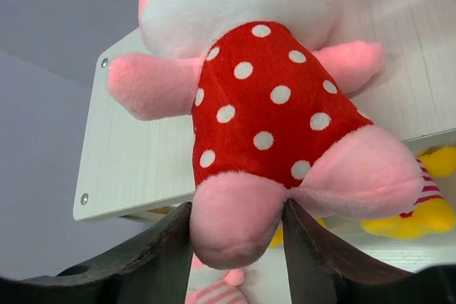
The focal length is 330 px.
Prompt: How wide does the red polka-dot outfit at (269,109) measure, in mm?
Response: About 71 mm.

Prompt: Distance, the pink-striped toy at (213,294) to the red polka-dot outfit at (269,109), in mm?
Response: About 484 mm.

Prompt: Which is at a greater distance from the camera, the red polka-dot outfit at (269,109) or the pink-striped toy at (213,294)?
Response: The pink-striped toy.

